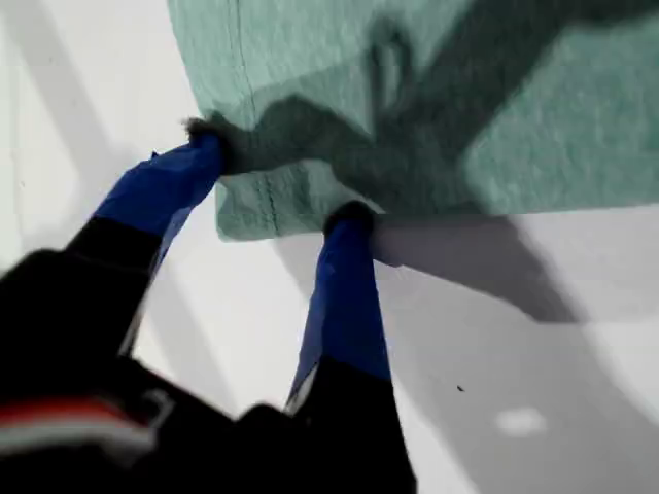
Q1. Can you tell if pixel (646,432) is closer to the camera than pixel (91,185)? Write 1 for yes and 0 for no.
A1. 1

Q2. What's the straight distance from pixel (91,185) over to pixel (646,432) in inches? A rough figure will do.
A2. 8in.

